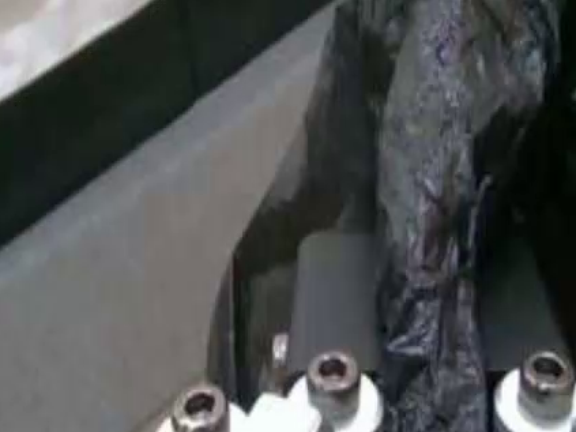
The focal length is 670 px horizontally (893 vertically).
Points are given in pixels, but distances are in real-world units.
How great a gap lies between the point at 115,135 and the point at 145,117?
0.029 m

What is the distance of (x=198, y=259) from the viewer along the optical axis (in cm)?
61.3

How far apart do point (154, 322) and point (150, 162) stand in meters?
0.107

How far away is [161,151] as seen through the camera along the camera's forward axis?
0.570m

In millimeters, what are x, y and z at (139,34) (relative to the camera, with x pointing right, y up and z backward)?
(-116, 107, -538)

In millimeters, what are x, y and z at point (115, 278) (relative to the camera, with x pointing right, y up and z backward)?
(-139, -38, -556)

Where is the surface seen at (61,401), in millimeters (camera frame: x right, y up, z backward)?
(-180, -112, -552)

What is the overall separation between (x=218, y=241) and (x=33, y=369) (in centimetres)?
17.8

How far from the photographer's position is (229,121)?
1.995 ft

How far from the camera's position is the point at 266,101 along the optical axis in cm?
63.7

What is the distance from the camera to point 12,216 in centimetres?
49.4

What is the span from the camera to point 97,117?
52.7cm

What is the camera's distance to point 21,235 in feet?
1.654

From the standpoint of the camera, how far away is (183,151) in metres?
0.579

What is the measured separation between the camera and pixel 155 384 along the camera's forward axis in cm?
61.4
